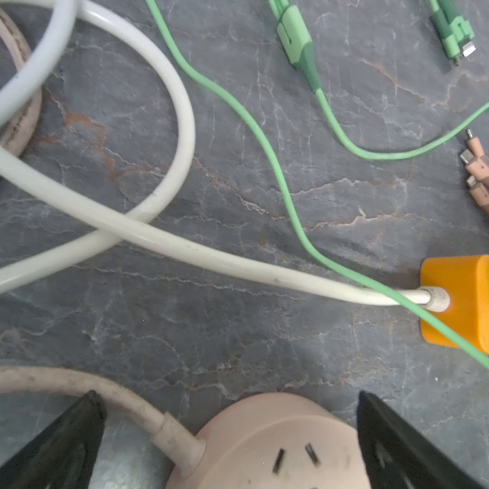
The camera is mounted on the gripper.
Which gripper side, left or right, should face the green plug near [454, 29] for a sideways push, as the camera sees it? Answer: right
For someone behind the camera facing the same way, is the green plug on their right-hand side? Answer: yes
